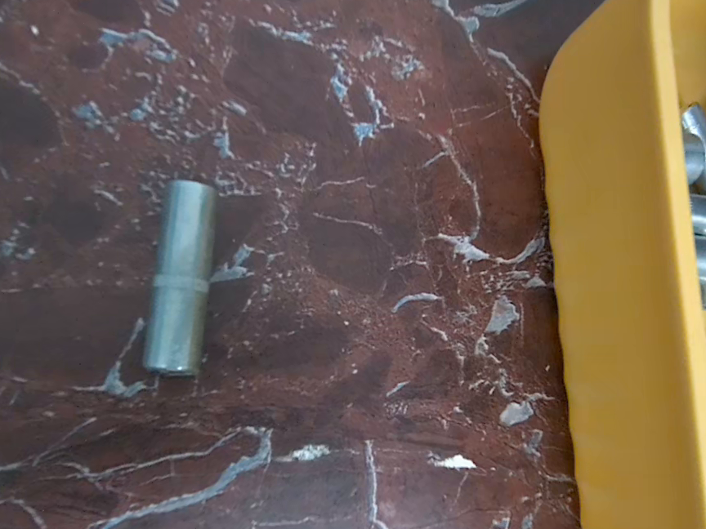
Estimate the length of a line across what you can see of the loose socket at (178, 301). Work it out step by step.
Real span ≈ 4.8 cm
Edge pixels: (169, 375), (195, 182)
Span in the image = √((195 - 169)² + (375 - 182)²) = 195 px
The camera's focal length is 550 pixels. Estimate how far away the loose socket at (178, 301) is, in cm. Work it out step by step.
Depth = focal length · real span / span in the image = 550 · 4.8 / 195 = 13.5 cm
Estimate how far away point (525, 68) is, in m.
0.201
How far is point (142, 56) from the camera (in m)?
0.159
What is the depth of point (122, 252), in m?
0.154
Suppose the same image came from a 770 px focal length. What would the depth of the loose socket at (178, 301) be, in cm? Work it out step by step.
Depth = focal length · real span / span in the image = 770 · 4.8 / 195 = 19.0 cm
